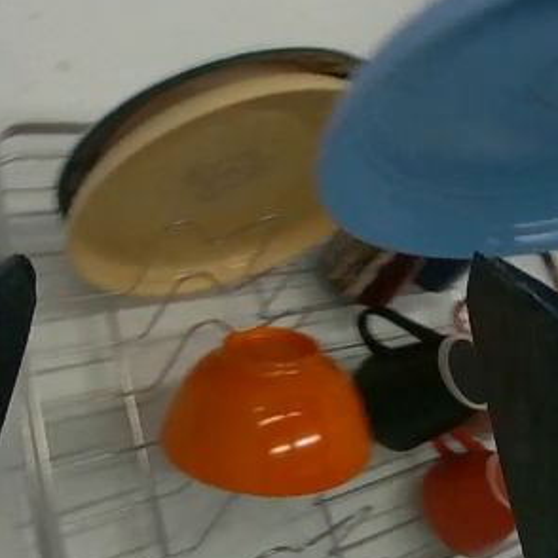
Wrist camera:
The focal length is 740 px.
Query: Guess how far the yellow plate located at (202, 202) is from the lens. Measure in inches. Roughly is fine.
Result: Approximately 17in.
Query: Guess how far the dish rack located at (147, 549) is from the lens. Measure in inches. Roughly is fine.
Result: Approximately 16in.
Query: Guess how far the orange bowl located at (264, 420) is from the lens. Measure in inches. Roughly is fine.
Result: Approximately 14in.
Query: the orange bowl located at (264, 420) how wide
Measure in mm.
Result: Approximately 105mm.
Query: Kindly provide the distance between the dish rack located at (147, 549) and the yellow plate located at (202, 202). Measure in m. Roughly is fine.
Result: Approximately 0.20m.
